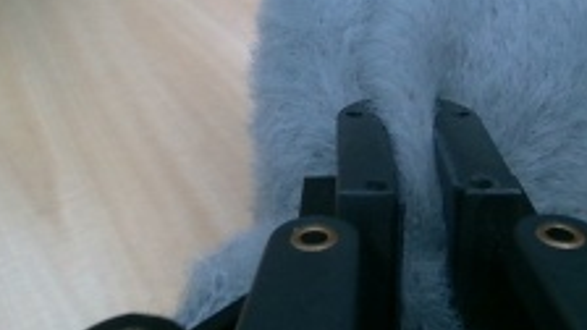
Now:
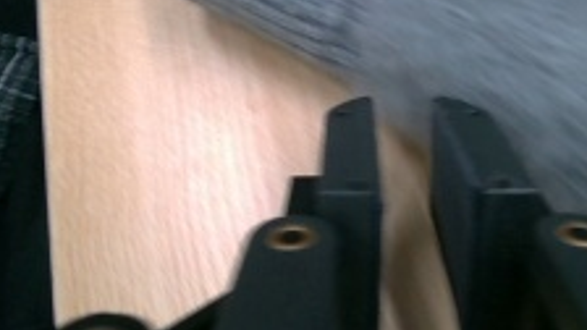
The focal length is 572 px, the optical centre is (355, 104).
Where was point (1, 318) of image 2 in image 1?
out of view
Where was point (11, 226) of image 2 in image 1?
out of view
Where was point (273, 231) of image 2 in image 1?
on the gripper
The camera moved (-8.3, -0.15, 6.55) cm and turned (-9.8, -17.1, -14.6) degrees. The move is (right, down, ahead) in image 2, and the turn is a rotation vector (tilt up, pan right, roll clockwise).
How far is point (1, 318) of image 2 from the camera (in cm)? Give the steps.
Match in image 1: out of view, so can't triangulate
Depth ≈ 19.0 cm
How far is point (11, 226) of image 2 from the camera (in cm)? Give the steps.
Match in image 1: out of view, so can't triangulate
Depth ≈ 20.6 cm
